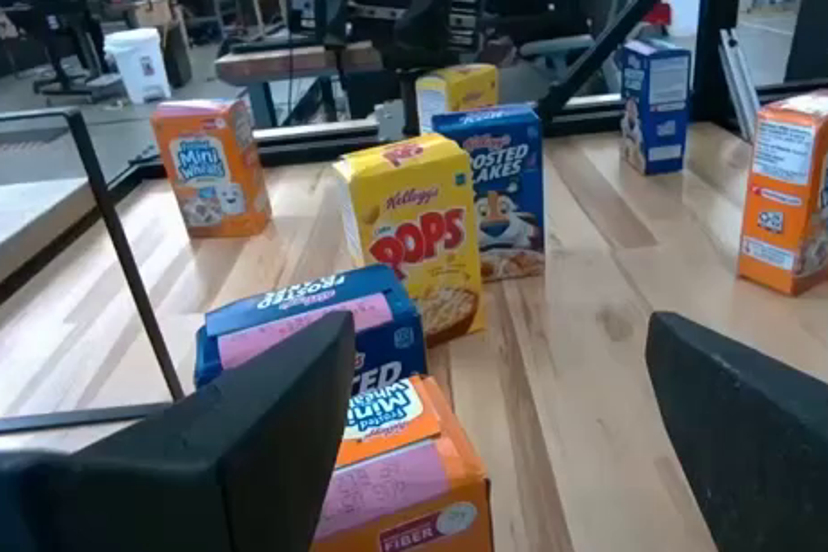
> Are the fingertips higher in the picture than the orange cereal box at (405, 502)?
yes
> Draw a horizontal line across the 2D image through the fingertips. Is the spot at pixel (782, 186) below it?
no
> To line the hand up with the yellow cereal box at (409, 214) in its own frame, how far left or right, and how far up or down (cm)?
3.7cm to the left, then 4.7cm down
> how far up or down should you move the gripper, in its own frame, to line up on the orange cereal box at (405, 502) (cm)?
6.2cm down
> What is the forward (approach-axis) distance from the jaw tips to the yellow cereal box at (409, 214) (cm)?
22.4cm
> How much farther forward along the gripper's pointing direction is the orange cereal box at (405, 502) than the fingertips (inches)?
0.9in
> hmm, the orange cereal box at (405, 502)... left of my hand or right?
left
